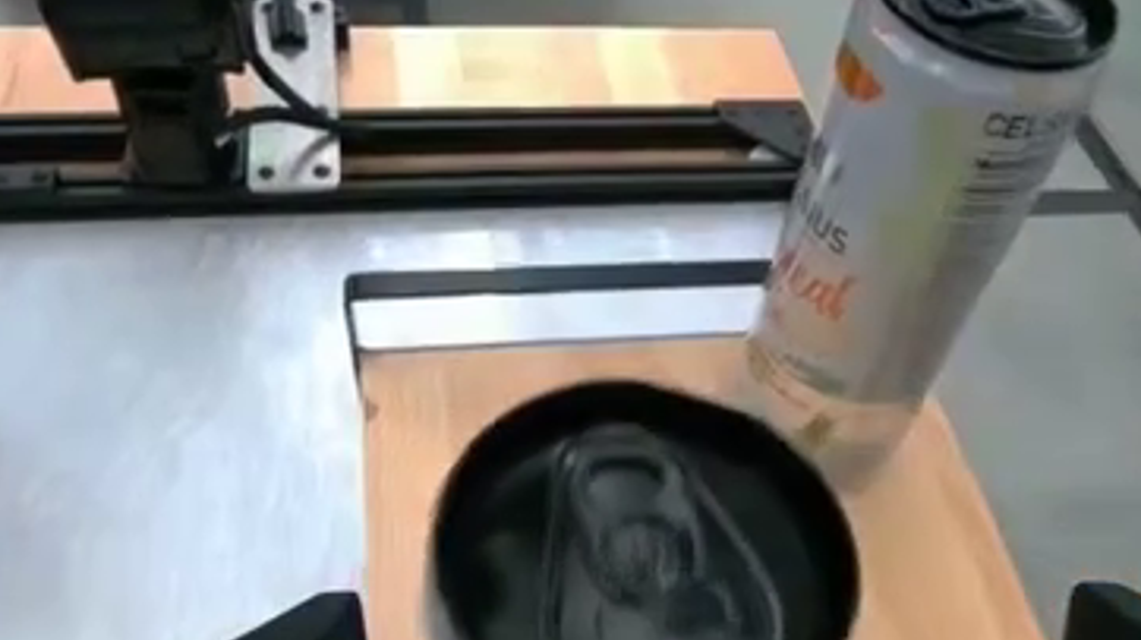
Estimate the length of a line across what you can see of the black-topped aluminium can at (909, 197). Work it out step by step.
True size ~ 5.3 cm
Endpoints: (813, 149), (1007, 247)
Apparent size = sqrt((1007 - 813)**2 + (247 - 149)**2) = 217 px
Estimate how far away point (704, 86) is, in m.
0.70
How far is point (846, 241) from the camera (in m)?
0.26
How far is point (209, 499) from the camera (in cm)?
47.4
